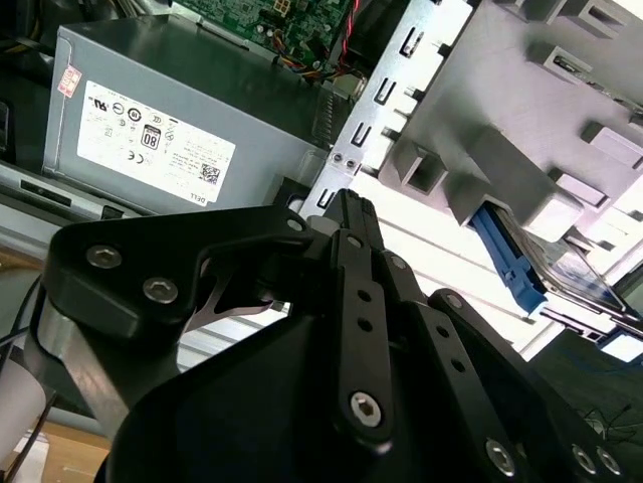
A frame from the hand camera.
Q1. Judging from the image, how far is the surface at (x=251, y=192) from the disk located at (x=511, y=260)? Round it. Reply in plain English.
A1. The distance from the surface at (x=251, y=192) to the disk located at (x=511, y=260) is 19 cm.

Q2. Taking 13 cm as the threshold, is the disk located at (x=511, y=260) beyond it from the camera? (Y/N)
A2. Y

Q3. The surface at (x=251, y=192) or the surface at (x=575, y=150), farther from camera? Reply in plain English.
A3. Comparing the surface at (x=575, y=150) and the surface at (x=251, y=192), the more distant object is the surface at (x=575, y=150).

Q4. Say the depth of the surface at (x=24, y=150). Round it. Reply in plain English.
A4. The camera sees the surface at (x=24, y=150) at a depth of 24 cm.

